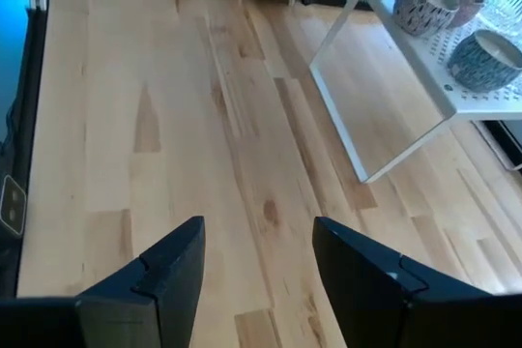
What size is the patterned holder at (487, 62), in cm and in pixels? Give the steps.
Actual size ~ 6.4 cm
Edges: (463, 84), (508, 39)
Apparent size = sqrt((508 - 463)**2 + (84 - 39)**2) = 64 px
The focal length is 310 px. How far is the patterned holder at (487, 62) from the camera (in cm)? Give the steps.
Distance = focal length * actual size / apparent size = 310 * 6.4 / 64 = 31.0 cm
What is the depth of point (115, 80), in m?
0.406
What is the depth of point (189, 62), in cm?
46.0
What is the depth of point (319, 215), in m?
0.384
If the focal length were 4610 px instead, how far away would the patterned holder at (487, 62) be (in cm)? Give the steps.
Distance = focal length * actual size / apparent size = 4610 * 6.4 / 64 = 461.0 cm
